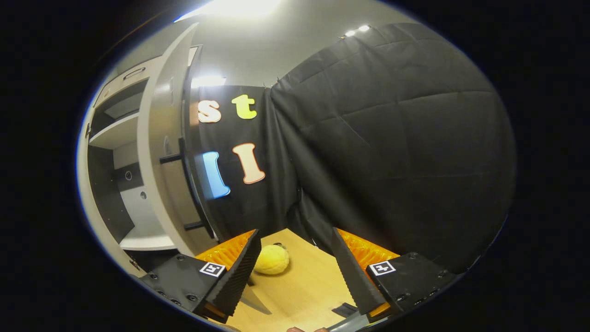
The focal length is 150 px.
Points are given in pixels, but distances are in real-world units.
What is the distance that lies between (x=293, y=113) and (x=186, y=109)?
2.836 ft

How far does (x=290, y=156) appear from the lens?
1.163 m

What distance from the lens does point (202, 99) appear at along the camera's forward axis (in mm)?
795

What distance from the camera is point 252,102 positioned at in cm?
114.1

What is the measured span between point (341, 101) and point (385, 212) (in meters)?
0.716

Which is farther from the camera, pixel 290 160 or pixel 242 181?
pixel 290 160

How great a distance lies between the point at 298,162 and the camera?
109.6 cm

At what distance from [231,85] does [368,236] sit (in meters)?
1.708

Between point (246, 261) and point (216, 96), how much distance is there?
48.82 inches

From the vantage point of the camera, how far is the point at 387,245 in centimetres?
62.2

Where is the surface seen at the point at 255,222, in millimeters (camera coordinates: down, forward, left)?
(424, 944, 285)

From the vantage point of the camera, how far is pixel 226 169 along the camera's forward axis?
0.875m

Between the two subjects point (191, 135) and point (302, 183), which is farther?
point (302, 183)

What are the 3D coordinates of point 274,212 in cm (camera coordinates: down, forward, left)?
(37.3, 107.2, 16.2)

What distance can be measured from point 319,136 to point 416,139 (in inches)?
22.67

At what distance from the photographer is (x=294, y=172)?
116.3 centimetres

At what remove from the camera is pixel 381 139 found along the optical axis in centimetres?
58.6

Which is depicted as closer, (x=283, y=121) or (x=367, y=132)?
(x=367, y=132)

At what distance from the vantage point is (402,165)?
0.531 m

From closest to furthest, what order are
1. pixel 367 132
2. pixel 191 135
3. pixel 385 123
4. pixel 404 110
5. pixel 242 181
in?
pixel 191 135 < pixel 404 110 < pixel 385 123 < pixel 367 132 < pixel 242 181

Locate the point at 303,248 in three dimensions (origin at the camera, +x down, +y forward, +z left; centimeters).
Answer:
(50.6, 71.4, -3.9)

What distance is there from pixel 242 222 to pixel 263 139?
729 mm

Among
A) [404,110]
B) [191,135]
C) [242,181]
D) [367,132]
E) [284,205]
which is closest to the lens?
[191,135]
